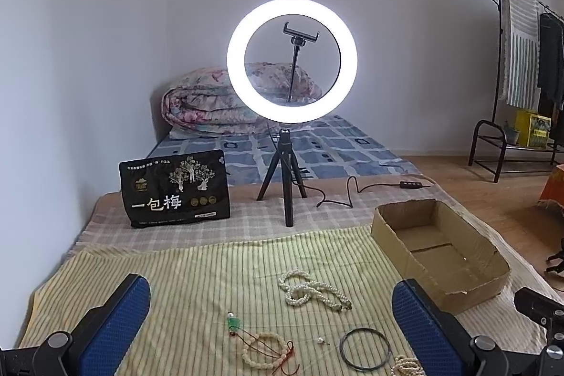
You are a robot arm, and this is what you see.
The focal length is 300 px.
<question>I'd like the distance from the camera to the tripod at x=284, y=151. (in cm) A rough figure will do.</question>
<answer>~64cm</answer>
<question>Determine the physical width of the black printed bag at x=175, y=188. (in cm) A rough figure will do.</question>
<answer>~15cm</answer>
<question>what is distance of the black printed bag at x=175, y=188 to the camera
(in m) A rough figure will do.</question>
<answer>~0.61m</answer>
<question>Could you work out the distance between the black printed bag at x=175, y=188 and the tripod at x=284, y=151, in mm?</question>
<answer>~249mm</answer>
